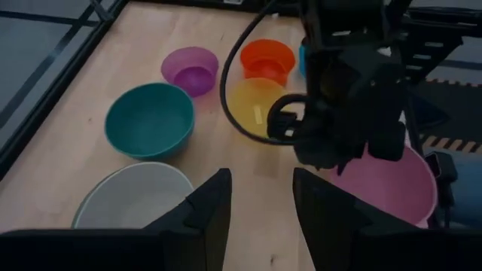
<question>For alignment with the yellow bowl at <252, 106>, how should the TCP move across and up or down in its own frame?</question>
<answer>0.9 cm right, 5.4 cm down.</answer>
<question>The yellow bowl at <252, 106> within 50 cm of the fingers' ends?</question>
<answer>Yes.</answer>
